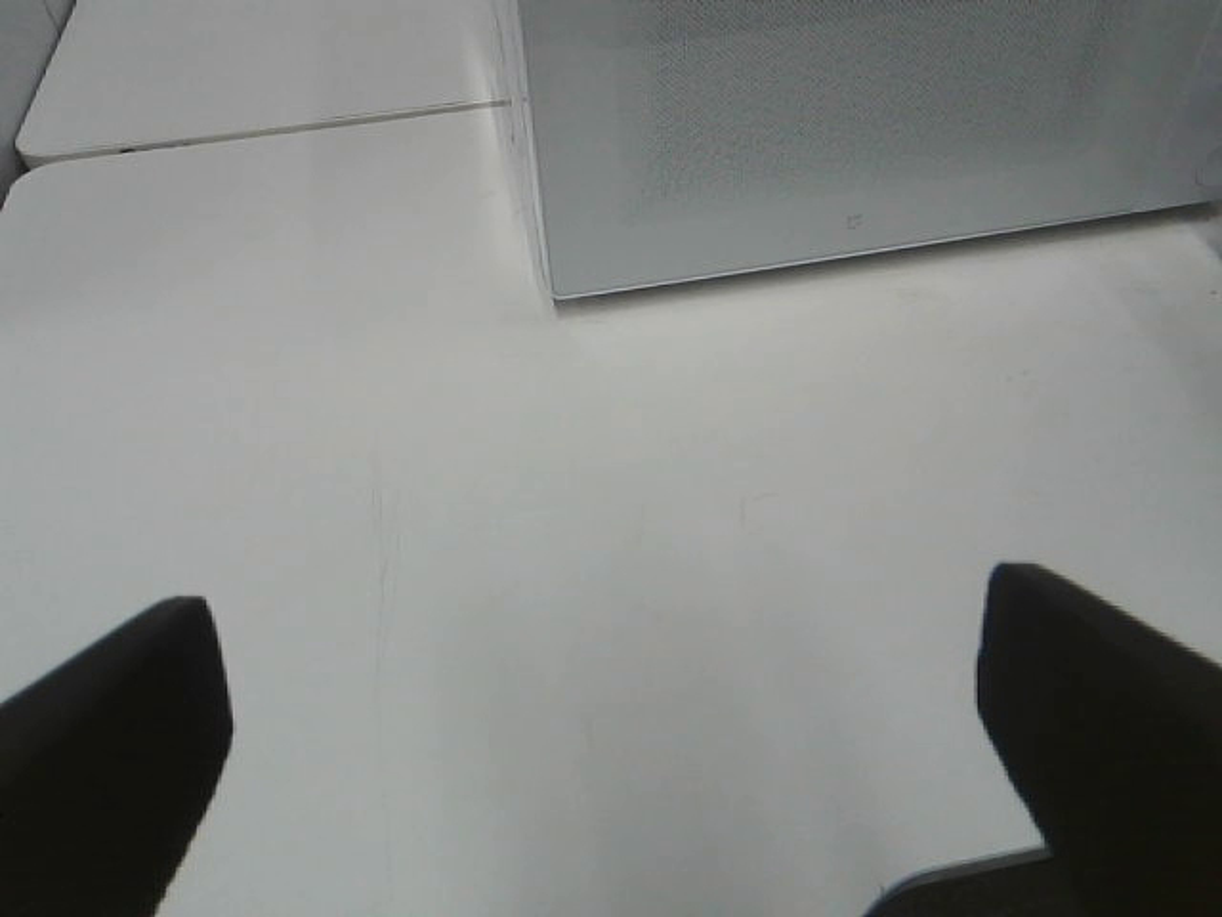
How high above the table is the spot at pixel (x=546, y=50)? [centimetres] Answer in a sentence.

Measured up from the table, the spot at pixel (x=546, y=50) is at 16.5 centimetres.

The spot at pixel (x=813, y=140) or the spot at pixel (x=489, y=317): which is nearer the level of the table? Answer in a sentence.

The one that's lower is the spot at pixel (x=489, y=317).

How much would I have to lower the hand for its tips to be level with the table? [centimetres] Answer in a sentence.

The fingertips are 25.6 centimetres off the table.

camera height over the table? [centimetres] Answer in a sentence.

The lens's height over the table is 36.8 centimetres.

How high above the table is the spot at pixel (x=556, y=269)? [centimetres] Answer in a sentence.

The spot at pixel (x=556, y=269) is 4.0 centimetres above the table.

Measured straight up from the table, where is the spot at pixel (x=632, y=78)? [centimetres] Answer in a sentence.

Measured up from the table, the spot at pixel (x=632, y=78) is at 14.4 centimetres.

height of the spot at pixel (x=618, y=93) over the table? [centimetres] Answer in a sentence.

Relative to the table, the height of the spot at pixel (x=618, y=93) is 13.8 centimetres.

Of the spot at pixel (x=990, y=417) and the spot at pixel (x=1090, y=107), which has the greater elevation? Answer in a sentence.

The one that's higher is the spot at pixel (x=1090, y=107).

